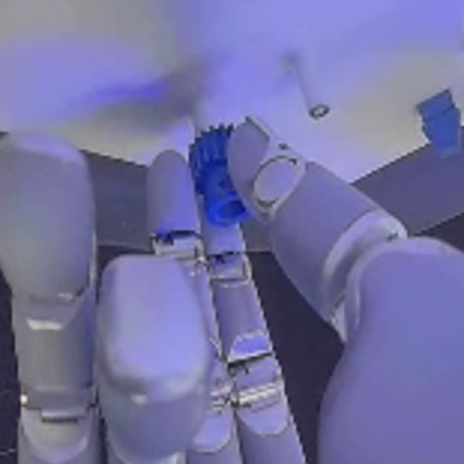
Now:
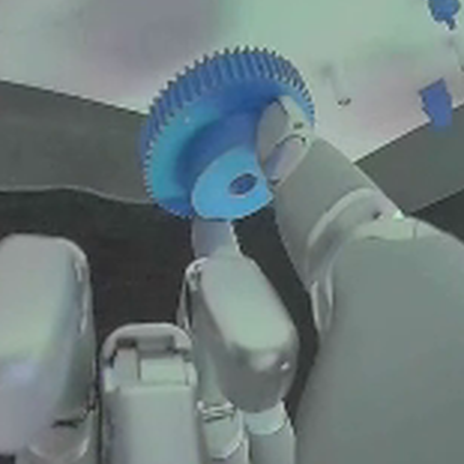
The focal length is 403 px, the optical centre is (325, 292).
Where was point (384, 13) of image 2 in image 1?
out of view
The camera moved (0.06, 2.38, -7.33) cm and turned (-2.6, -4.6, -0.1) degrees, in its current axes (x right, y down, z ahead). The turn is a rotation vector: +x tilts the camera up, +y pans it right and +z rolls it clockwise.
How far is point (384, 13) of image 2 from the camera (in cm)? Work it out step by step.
Match in image 1: out of view, so can't triangulate
Depth ~ 17.4 cm
